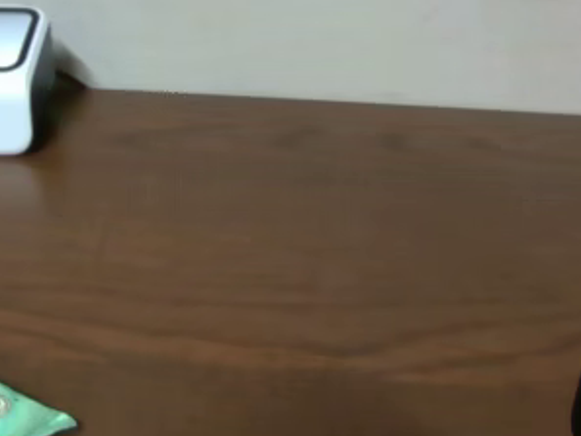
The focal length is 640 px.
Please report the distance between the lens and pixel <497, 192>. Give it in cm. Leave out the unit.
48.0

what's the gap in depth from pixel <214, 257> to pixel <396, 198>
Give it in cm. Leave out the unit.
7.1

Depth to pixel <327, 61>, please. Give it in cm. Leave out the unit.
59.0

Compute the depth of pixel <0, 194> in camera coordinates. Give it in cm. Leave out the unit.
42.9

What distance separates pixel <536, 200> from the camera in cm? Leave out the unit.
47.3

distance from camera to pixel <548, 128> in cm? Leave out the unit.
58.0

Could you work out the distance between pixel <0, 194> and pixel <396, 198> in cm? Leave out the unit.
27.9

